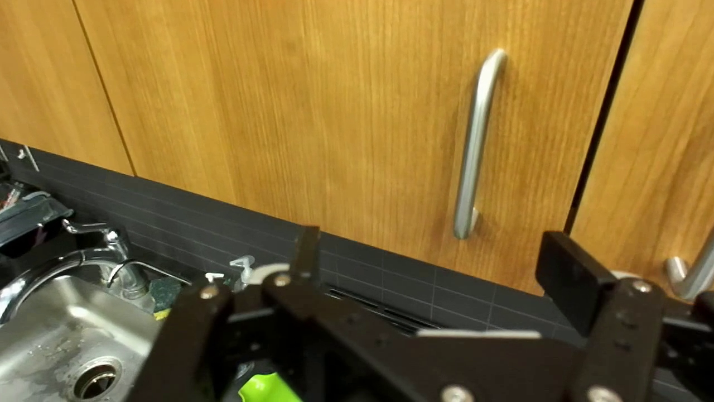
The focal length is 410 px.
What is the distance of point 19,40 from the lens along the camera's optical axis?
381 mm

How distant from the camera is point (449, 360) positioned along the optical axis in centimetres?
7.8

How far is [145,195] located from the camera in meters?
0.945

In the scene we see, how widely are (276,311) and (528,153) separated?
162 millimetres

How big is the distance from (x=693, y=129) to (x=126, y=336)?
3.739 feet

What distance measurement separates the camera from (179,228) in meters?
0.952

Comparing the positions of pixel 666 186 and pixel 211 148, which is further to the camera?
pixel 211 148

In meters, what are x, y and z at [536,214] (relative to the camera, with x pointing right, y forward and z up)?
(0.100, 0.229, -0.008)

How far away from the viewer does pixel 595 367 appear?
0.249ft

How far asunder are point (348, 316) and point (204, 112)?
0.874 feet

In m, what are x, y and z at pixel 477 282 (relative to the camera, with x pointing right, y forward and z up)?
(0.192, 0.654, -0.131)

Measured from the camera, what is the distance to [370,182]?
0.273 m

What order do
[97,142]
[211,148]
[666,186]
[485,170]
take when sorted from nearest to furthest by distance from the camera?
[666,186], [485,170], [211,148], [97,142]

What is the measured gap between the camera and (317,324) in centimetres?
9.0

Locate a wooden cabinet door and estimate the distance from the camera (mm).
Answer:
(334, 112), 257 mm

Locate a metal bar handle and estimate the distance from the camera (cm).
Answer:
(474, 146), 19.1 cm

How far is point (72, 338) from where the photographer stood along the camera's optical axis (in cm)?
100.7

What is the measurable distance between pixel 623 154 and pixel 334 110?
0.516 feet

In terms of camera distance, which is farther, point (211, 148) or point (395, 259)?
point (395, 259)
